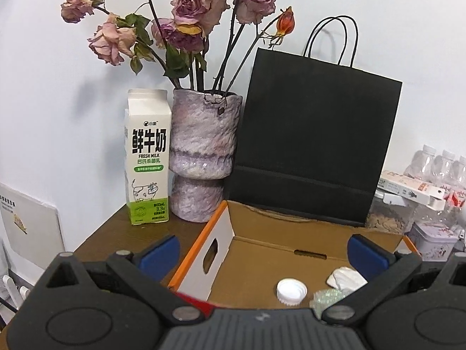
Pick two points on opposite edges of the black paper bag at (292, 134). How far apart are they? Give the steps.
Real size ≈ 24.8 cm
Opposite edges: (241, 122), (385, 156)
Apparent size = √((385 - 241)² + (156 - 122)²) = 148 px
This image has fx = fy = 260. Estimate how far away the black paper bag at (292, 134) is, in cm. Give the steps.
Distance = focal length × real size / apparent size = 260 × 24.8 / 148 = 43.6 cm
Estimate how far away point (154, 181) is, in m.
0.418
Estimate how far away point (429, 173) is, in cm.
52.0
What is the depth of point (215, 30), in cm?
47.6
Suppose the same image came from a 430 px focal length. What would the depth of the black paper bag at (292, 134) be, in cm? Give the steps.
Distance = focal length × real size / apparent size = 430 × 24.8 / 148 = 72.1 cm
